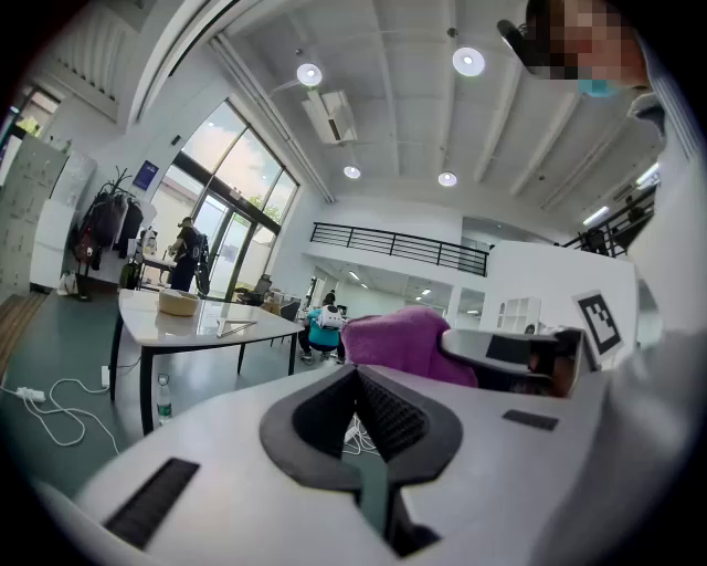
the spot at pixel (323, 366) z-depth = 2.47 m
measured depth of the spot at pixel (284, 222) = 5.09 m
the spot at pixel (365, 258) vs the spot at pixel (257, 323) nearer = the spot at pixel (257, 323)
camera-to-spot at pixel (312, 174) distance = 4.88 m
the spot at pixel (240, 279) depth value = 4.11 m
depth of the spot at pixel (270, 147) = 3.70 m
